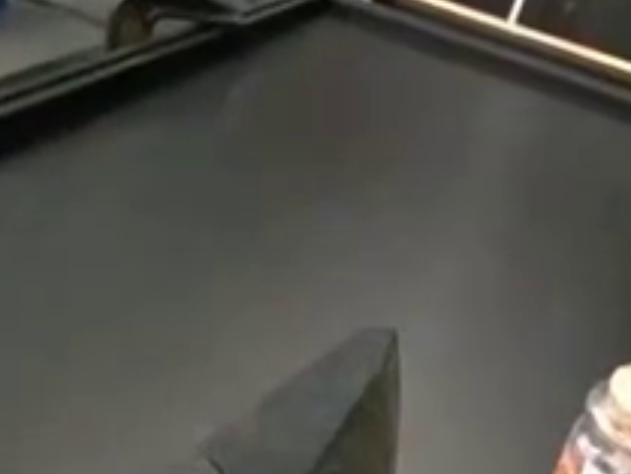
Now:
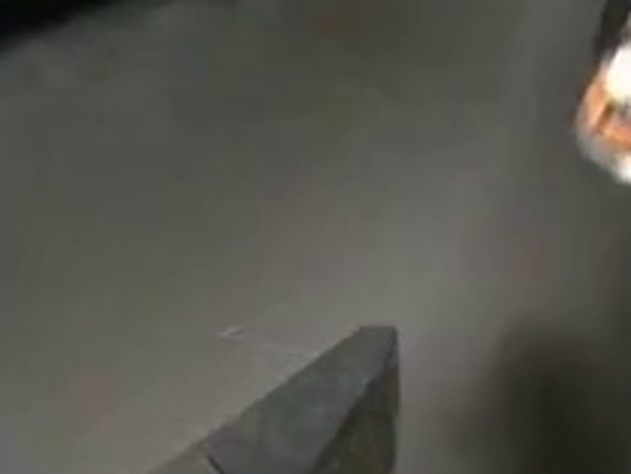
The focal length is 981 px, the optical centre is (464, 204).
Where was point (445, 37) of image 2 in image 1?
[403, 146]
